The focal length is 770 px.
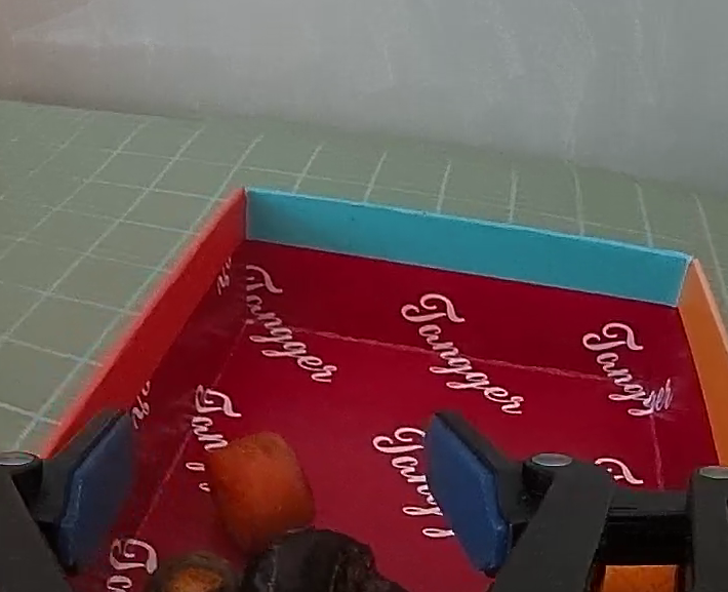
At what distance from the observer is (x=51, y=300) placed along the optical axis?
30.0 cm

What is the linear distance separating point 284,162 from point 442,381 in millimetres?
186

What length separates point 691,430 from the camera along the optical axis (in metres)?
0.23

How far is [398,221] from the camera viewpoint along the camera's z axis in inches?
10.54

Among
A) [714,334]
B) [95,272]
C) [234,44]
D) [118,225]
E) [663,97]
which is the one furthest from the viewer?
[234,44]

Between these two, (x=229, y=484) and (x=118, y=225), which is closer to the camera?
(x=229, y=484)

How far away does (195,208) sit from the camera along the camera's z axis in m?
0.37

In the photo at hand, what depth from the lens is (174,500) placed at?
0.22m

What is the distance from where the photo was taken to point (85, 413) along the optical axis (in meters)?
0.17

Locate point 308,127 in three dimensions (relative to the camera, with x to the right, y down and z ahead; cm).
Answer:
(-3.5, -10.8, 48.5)

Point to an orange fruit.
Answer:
(632, 587)

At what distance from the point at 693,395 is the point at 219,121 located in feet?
1.08

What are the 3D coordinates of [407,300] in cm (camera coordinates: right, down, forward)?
(1.6, 0.2, 28.2)

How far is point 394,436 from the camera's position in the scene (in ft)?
0.83

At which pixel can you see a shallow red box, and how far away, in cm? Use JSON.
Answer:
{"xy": [489, 281], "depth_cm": 27.2}

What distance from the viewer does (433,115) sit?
18.70 inches

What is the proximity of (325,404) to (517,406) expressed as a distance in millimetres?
68

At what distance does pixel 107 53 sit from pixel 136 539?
1.299ft

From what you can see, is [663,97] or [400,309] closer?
[400,309]
